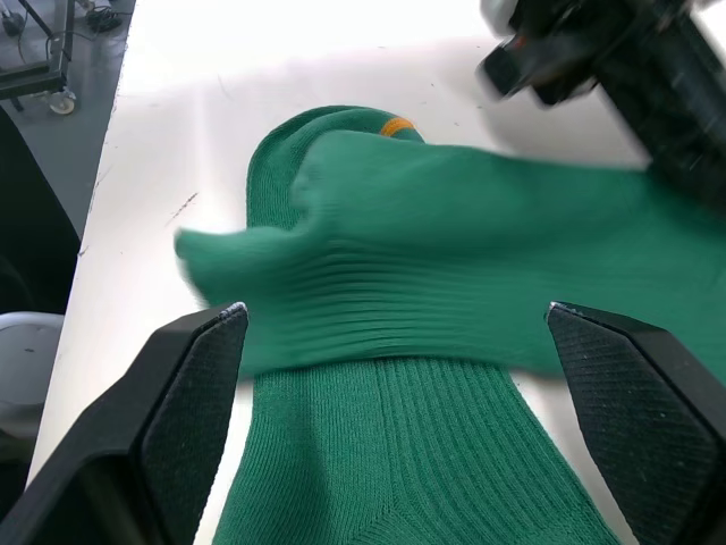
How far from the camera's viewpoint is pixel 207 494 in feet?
0.251

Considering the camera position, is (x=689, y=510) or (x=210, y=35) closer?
(x=689, y=510)

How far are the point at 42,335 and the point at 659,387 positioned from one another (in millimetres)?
335

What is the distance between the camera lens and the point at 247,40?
0.263 m

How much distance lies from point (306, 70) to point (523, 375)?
0.634 ft

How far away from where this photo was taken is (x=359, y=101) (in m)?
0.226

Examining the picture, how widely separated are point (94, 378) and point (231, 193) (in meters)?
0.088

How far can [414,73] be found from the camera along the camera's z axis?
239 millimetres

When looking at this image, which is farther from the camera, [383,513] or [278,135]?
[278,135]

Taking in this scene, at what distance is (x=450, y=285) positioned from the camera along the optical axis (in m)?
0.147

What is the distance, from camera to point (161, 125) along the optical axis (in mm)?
222

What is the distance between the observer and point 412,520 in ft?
0.376

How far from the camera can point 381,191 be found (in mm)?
150

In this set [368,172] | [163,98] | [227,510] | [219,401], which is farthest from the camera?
[163,98]

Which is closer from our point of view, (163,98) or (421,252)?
(421,252)

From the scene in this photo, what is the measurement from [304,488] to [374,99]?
0.182 metres

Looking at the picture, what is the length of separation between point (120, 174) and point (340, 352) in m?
0.142

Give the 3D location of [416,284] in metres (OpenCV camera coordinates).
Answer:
(0.017, 0.005, 0.146)

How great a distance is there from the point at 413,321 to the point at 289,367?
41 mm

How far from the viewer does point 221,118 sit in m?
0.221

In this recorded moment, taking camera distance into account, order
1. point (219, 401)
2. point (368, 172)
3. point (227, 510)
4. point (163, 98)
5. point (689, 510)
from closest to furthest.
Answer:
point (689, 510) → point (219, 401) → point (227, 510) → point (368, 172) → point (163, 98)

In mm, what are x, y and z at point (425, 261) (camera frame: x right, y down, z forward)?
(21, -3, 148)

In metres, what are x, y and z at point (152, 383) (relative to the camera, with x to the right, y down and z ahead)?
(-0.031, 0.017, 0.065)
